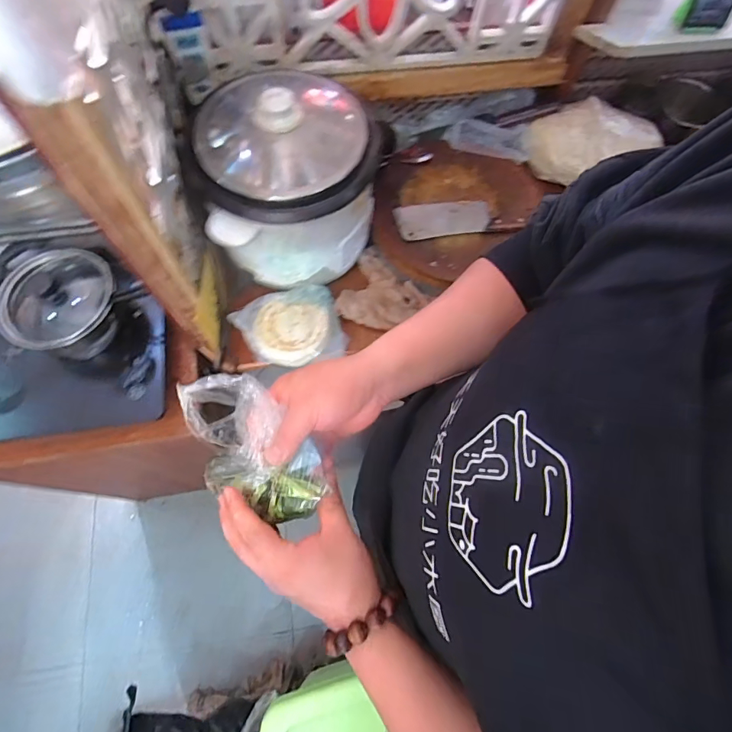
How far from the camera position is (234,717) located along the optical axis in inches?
35.90

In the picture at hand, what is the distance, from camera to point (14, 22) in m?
0.23

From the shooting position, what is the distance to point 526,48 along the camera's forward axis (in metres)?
0.76

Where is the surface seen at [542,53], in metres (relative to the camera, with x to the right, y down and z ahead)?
(0.307, -0.545, 0.769)

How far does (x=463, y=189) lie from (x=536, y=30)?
0.904 feet

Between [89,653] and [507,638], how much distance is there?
148.6cm

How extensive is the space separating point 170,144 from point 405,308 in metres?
0.41

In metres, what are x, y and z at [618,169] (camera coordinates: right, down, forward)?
(0.213, -0.166, 0.373)

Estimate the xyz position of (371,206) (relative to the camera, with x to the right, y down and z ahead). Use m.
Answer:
(0.009, -0.261, 0.723)

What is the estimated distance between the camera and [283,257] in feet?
2.21

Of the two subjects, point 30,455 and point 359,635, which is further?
point 30,455

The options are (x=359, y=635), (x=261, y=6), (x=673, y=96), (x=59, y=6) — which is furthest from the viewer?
(x=673, y=96)

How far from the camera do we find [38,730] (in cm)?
114.2

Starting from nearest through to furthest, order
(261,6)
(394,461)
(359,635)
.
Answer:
(359,635)
(394,461)
(261,6)

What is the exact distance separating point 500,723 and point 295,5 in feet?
2.95

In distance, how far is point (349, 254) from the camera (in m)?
0.74

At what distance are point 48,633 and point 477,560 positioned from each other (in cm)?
152.3

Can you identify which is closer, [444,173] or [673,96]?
[444,173]

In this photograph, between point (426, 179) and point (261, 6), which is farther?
point (426, 179)

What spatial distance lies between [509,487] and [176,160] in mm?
592

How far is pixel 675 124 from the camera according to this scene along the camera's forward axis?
0.87 m

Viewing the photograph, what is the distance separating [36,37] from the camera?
246 mm

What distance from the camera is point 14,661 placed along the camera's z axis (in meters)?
1.21
